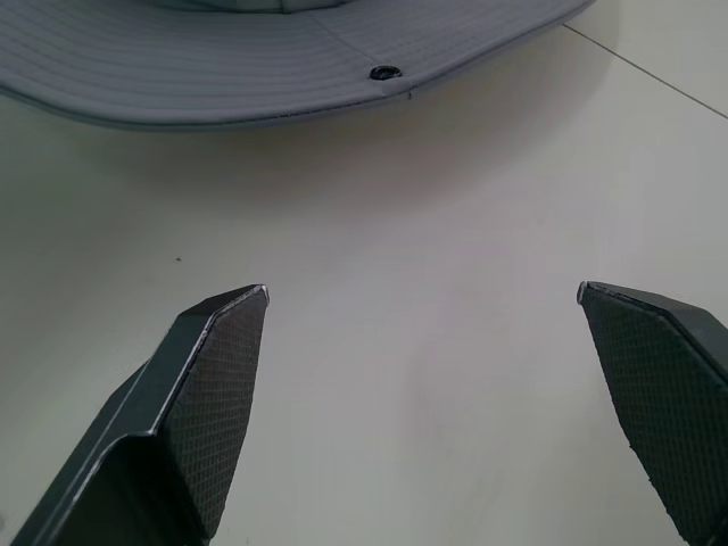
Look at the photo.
(1) What's the camera's distance to the spot at pixel [336, 27]?
Solution: around 6.9 in
(2) Using depth, how far is the spot at pixel [637, 403] from the spot at pixel [675, 429]?
Solution: around 0.4 in
(3) Report the depth value at the spot at pixel [206, 403].
Solution: around 2.6 in
(4) Find the depth of the spot at pixel [637, 403].
Solution: around 3.1 in
(5) Between the spot at pixel [206, 403] and the spot at pixel [678, 439], what's the distance?
Solution: around 2.9 in
(6) the camera and the spot at pixel [675, 429] less than 1.7 in apart? Write 1 for yes and 0 for no.
Solution: 0
(7) From where this photo was taken, how far away is the spot at pixel [678, 439]?
Solution: around 2.7 in
